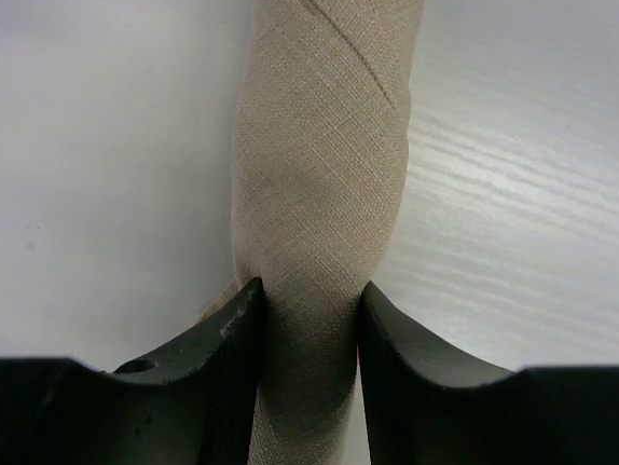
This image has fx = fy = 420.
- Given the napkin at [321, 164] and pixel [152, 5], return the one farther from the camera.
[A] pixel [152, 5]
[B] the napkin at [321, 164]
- [A] pixel [152, 5]
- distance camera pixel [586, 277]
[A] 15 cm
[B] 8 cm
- [A] 15 cm
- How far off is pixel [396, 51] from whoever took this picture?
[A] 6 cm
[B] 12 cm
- [B] 12 cm
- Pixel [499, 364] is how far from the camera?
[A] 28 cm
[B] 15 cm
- [B] 15 cm
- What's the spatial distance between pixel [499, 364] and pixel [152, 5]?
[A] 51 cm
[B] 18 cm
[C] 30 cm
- [B] 18 cm
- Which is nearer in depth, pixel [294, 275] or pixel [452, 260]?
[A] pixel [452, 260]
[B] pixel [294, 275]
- [B] pixel [294, 275]
